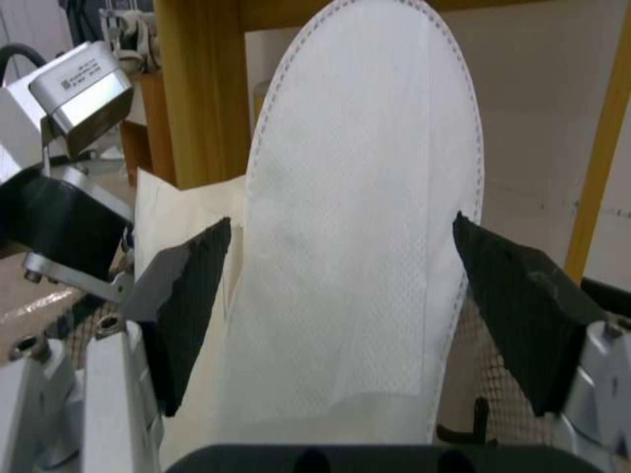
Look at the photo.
Input: Can you tell if the surface at (546, 56) is more than 200 centimetres away from the camera?
Output: No.
Input: The surface at (557, 184) is how far from the surface at (497, 223), in cm?
Output: Roughly 17.4 centimetres.
Input: Kindly provide the distance between the surface at (614, 238) and the surface at (288, 71). Answer in cm.
Output: 102.8 centimetres or so.
Input: Where along the depth axis is the surface at (514, 38), counting from the camera, in cm?
Output: About 88.0 centimetres.
Input: Depth reading at the surface at (288, 71), in cm?
Output: 14.2 centimetres.
Input: So how far away from us is the surface at (476, 31) in this picture, in cm?
Output: Roughly 93.6 centimetres from the viewpoint.
Input: Does the surface at (497, 223) or the surface at (614, 238) sit farther from the camera?
Output: The surface at (497, 223) is farther.
Input: Please report the distance between the lens and the surface at (557, 184). Answer in cm.
Output: Maybe 88.0 centimetres.
